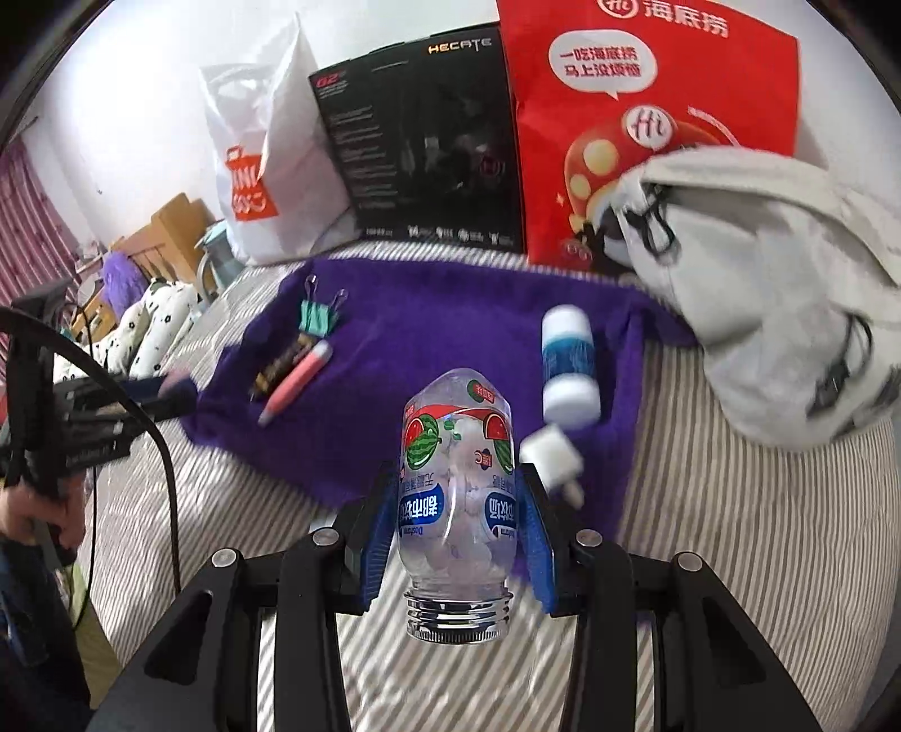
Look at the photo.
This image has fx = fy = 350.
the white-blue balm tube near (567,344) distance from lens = 21.0cm.
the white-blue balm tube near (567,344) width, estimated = 3.3cm.
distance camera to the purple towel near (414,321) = 29.7cm.
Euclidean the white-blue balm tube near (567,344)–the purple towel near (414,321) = 14.0cm.
